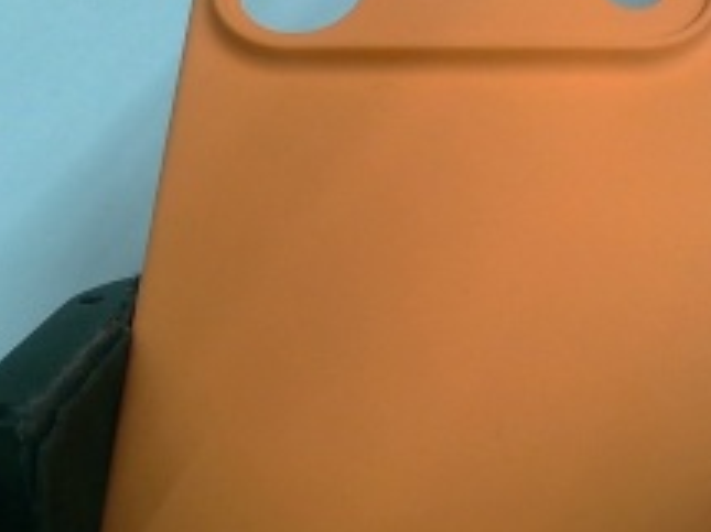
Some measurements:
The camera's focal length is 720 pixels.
Operator: What's the depth of the orange phone case near (454,308) in this frame? Give it in cm.
Robot: Around 7.3 cm
Operator: So how far away from us is the surface at (613,180) in this picture? Give it in cm.
Robot: Around 7.7 cm
Operator: If I drew a straight line from the surface at (381,239) to the orange phone case near (454,308), how long would it be? Give it in cm.
Robot: Around 1.1 cm
Operator: What is the direct line distance between the surface at (150,312) and the surface at (593,229)? Give it in cm.
Robot: Around 4.7 cm
Operator: What's the z-distance of the surface at (150,312) from the camera? Give it in cm.
Robot: Around 7.6 cm
Operator: Range to the surface at (401,44)? Give it in cm.
Robot: Around 8.2 cm
Operator: Does the surface at (593,229) sit beyond the 5 cm mark from the camera? Yes or no?
Robot: Yes
Operator: How far away from the viewer does the surface at (94,394) sit? Give it in cm.
Robot: Around 7.0 cm
